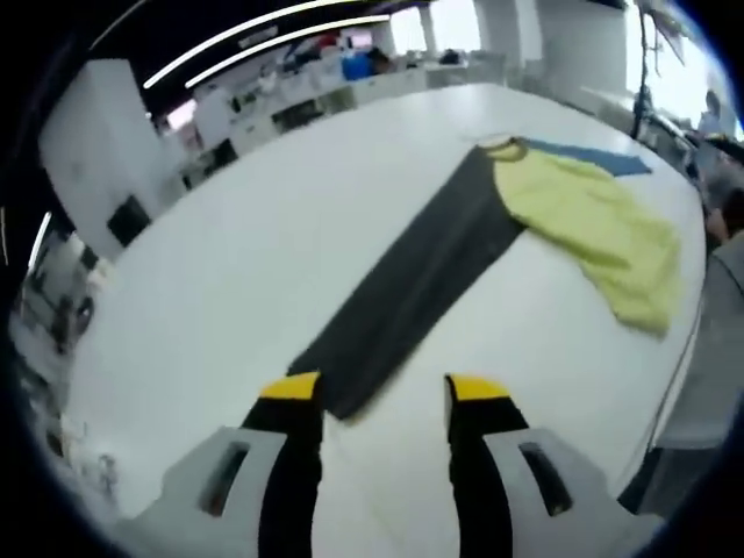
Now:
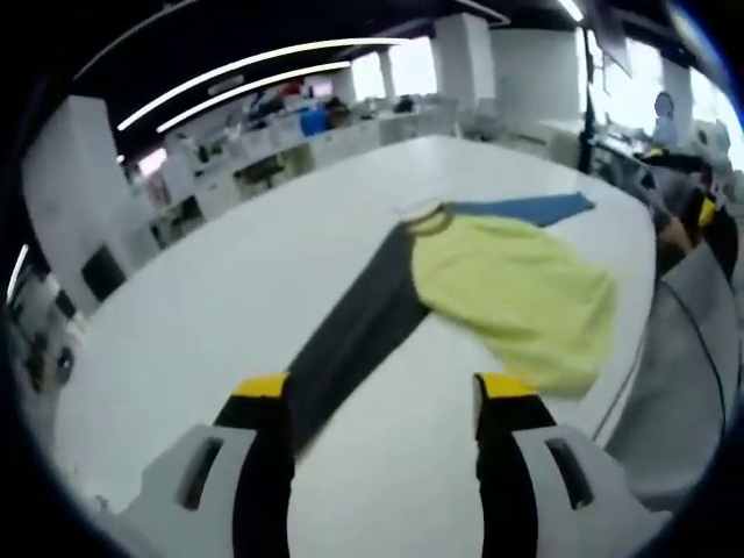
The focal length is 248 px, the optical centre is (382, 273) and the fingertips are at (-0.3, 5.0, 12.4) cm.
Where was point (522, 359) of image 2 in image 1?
[616, 288]
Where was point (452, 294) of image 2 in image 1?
[544, 216]
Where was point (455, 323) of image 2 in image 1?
[550, 243]
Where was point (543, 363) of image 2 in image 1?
[633, 295]
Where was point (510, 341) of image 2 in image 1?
[605, 267]
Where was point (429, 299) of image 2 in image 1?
[522, 216]
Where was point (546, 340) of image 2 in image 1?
[635, 274]
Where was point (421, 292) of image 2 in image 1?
[512, 209]
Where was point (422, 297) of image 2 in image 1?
[514, 213]
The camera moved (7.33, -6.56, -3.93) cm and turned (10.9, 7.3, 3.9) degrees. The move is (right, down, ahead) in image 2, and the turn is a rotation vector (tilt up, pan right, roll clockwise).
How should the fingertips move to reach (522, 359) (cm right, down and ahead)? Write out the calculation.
Same point in image 1: (616, 288)
Lens distortion: too large to triangulate
Depth by eye ≈ 24.9 cm
Right of the camera ≈ 16.8 cm
Down from the camera ≈ 10.4 cm
Offset = (right, down, depth) − fingertips = (16.8, 10.4, 24.9) − (-0.3, 5.0, 12.4) = (17.1, 5.4, 12.5) cm
Between the fingers? no
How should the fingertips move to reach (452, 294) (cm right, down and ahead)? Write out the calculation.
Same point in image 1: (544, 216)
Lens distortion: too large to triangulate
Depth by eye ≈ 34.5 cm
Right of the camera ≈ 10.2 cm
Down from the camera ≈ 3.1 cm
Offset = (right, down, depth) − fingertips = (10.2, 3.1, 34.5) − (-0.3, 5.0, 12.4) = (10.5, -1.9, 22.1) cm
Between the fingers? no
